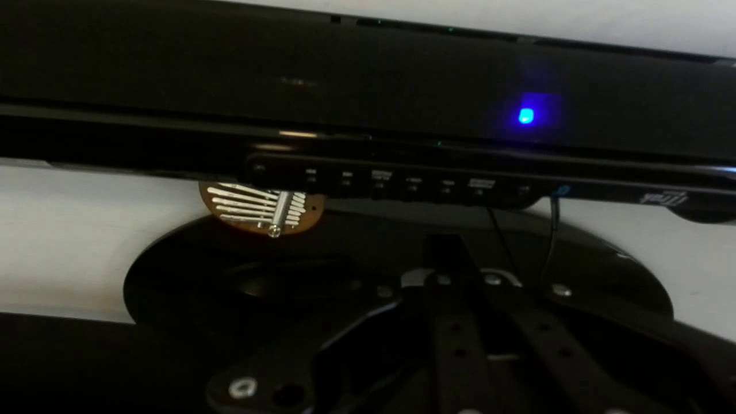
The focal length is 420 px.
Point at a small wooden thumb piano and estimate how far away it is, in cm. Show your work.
Location: (259, 208)
Edges: (205, 204), (319, 219)
Span in pixels = √((319 − 205)² + (219 − 204)²) = 115 px
True span ≈ 6.3 cm
Distance = focal length × true span ÷ span in pixels = 420 × 6.3 ÷ 115 = 23.0 cm
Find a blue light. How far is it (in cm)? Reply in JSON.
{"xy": [525, 116], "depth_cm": 16.1}
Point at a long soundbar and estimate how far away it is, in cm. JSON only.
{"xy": [172, 64], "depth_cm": 15.2}
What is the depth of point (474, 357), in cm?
8.7
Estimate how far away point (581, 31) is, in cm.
21.0
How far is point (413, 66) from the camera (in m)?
0.163
